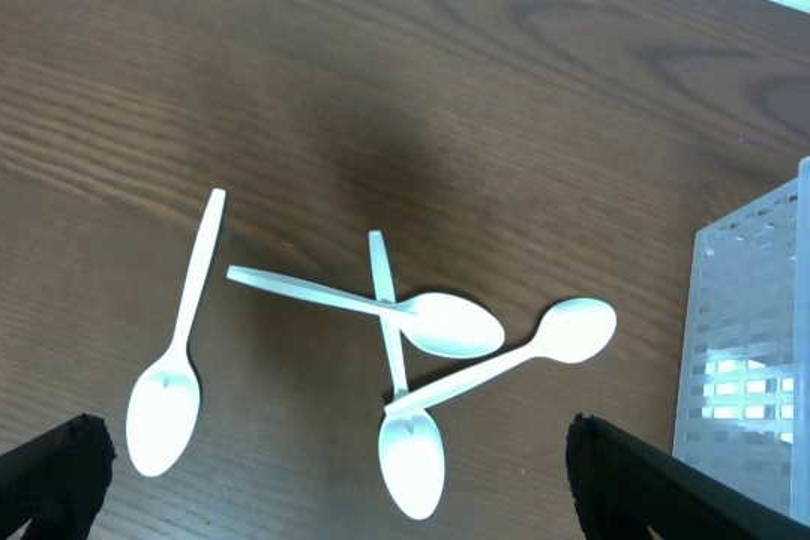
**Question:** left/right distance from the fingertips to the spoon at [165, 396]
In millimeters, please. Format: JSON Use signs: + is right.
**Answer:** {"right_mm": -91}

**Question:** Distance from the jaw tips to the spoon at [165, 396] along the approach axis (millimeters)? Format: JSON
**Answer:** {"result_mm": 137}

